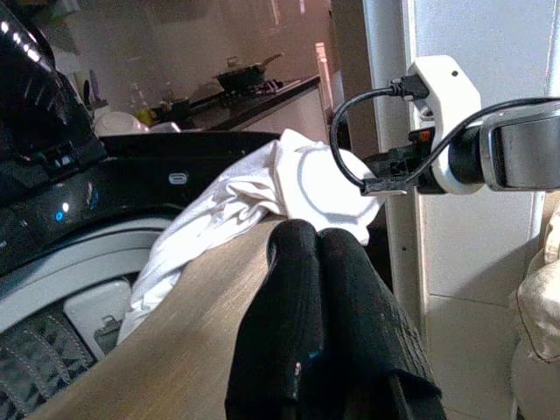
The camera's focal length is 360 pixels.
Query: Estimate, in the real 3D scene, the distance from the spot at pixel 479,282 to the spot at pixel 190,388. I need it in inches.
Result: 17 in
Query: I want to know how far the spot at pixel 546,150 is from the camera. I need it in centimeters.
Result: 21 cm
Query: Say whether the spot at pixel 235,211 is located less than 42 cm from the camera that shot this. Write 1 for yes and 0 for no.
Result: 1
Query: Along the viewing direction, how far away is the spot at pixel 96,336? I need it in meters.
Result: 0.62 m
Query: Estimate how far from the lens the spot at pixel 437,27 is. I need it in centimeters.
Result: 37 cm
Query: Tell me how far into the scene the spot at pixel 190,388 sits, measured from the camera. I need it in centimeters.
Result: 18 cm
